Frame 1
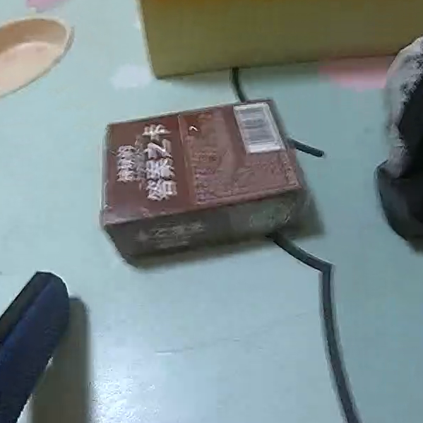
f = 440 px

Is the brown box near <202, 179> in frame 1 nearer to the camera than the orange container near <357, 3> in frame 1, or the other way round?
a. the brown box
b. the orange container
a

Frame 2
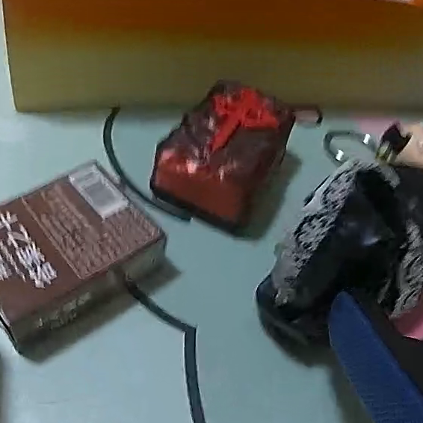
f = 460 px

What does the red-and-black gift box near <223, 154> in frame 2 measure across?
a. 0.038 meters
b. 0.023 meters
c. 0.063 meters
a

